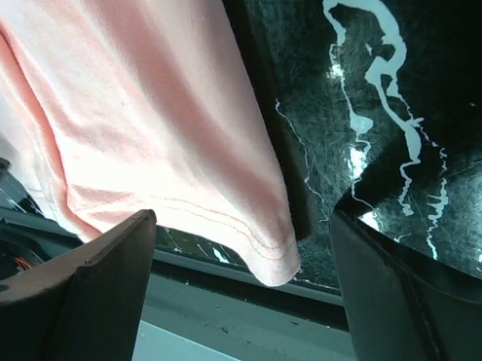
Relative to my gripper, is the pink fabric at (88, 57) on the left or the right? left
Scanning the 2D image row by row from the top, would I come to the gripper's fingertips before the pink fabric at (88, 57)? no
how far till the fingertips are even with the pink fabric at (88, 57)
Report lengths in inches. approx. 1.5 inches
